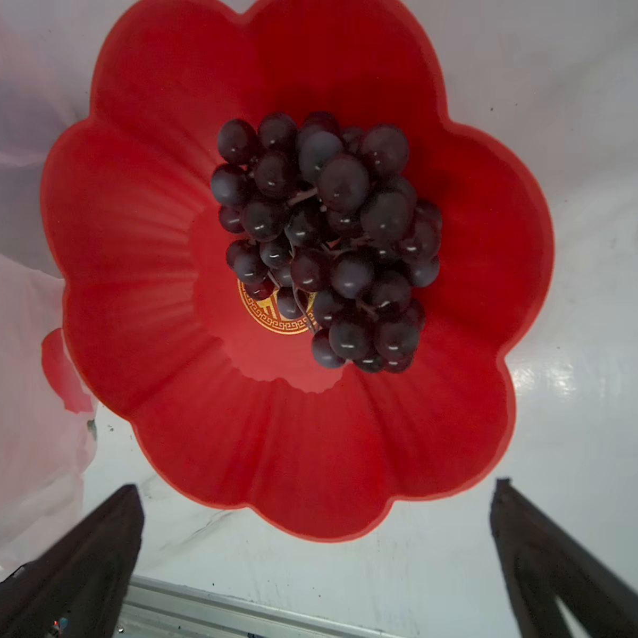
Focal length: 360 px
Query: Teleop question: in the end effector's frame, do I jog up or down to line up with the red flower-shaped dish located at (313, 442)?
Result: down
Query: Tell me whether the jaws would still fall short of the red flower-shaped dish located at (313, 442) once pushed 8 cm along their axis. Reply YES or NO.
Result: YES
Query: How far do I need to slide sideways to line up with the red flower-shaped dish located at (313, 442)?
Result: 0.2 cm to the left
